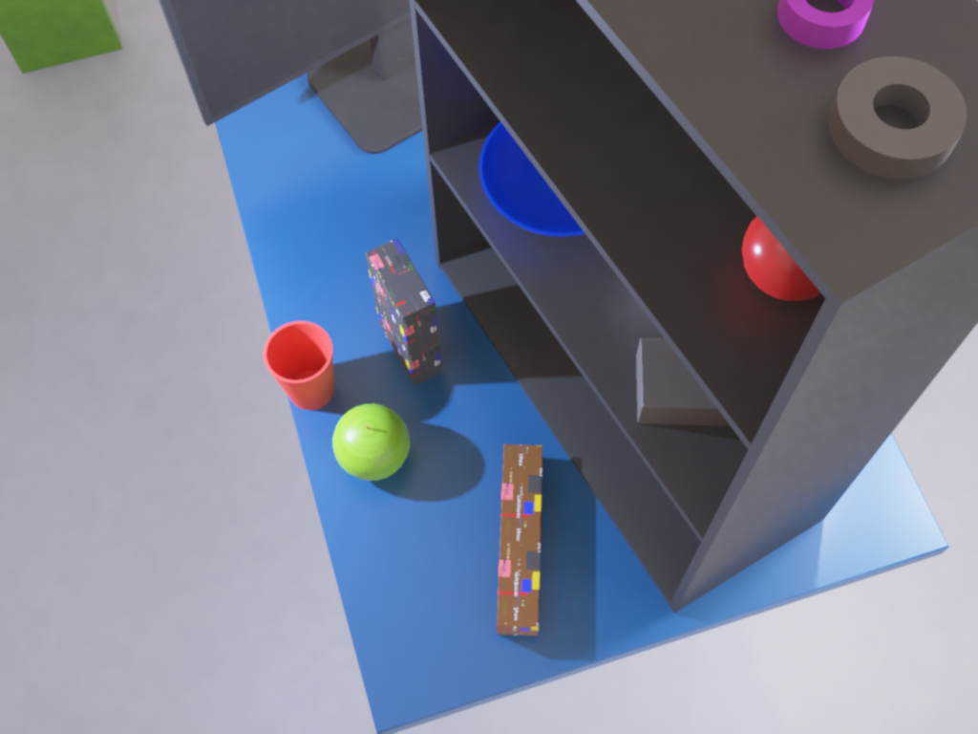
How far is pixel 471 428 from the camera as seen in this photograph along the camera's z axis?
1327mm

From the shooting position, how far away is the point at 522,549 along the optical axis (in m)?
1.227

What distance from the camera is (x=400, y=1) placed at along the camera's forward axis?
1.416 meters

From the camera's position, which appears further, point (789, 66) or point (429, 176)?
point (429, 176)

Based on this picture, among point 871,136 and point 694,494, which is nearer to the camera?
point 871,136

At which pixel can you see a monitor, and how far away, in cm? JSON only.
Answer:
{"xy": [296, 42], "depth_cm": 136.1}

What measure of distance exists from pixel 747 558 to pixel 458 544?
0.307 metres

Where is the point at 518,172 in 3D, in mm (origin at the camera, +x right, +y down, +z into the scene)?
(30, -199, 1193)

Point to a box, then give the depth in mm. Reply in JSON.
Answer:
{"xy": [520, 541], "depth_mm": 1231}

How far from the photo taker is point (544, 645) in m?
1.219

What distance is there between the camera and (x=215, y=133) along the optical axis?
8.694ft

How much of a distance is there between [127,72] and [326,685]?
1.518 meters

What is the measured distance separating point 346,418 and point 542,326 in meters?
0.266

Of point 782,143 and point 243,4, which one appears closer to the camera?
point 782,143

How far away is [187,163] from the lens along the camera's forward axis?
8.576ft

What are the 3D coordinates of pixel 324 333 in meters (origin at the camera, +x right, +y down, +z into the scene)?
(-0.180, -0.037, 1.272)

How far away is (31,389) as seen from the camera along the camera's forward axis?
7.792 ft

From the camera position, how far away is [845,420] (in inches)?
35.02

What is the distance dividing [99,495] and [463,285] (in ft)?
3.914
